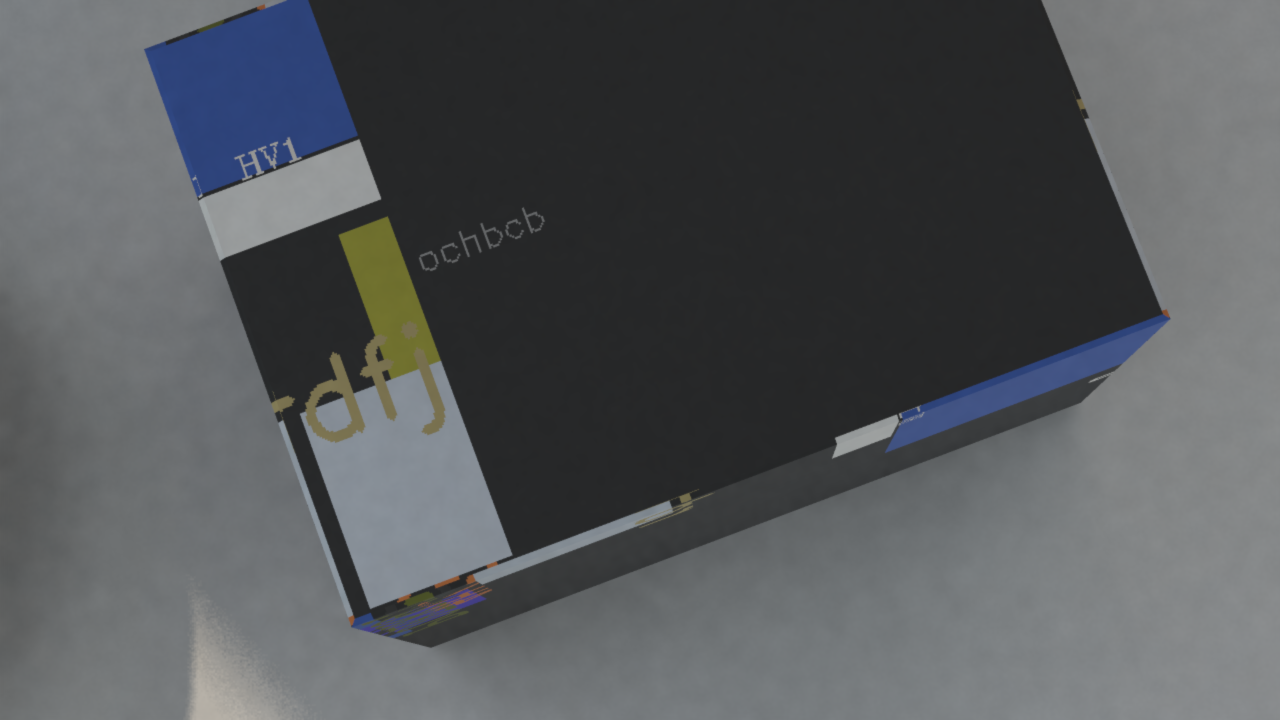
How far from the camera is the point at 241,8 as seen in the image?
1.485ft

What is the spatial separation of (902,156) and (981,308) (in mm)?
21

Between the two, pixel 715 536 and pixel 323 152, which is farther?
pixel 715 536

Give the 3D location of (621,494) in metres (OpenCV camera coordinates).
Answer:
(-0.002, 0.016, 0.347)

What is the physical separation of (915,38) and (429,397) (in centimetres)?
7.5

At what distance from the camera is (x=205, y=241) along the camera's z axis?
44.8 cm

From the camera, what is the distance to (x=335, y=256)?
0.35m

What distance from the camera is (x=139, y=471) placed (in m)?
0.44

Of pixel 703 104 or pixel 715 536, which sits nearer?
pixel 703 104

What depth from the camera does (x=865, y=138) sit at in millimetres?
352

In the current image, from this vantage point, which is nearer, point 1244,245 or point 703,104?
point 703,104

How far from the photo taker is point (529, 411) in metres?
0.35

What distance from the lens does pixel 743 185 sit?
352 millimetres

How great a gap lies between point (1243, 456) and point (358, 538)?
0.514 ft

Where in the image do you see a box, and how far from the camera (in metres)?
[640,267], 0.351 metres

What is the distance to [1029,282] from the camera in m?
0.35

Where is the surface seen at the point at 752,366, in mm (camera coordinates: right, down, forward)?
(14, 1, 349)

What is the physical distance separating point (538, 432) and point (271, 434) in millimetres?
105
